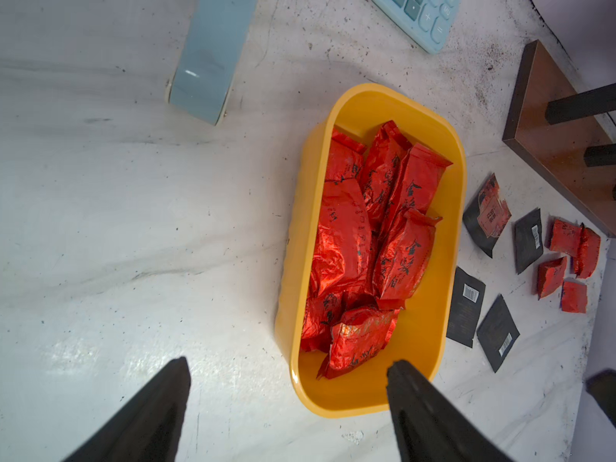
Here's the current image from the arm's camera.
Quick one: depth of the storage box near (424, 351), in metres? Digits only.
0.268
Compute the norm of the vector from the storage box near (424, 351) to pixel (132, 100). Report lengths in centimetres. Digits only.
32.8
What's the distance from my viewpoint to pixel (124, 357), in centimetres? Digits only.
18.7
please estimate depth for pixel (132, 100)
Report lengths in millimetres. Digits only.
181
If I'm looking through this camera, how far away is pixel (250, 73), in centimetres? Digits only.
22.1
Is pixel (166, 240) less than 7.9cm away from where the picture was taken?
No
